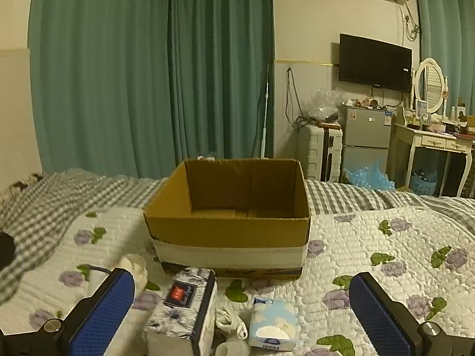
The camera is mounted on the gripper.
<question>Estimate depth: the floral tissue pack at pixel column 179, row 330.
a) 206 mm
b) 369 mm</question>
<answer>a)</answer>
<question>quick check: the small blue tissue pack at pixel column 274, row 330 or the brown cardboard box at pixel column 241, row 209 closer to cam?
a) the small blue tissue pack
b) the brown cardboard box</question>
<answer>a)</answer>
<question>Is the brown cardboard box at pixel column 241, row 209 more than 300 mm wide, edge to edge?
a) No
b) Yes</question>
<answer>a)</answer>
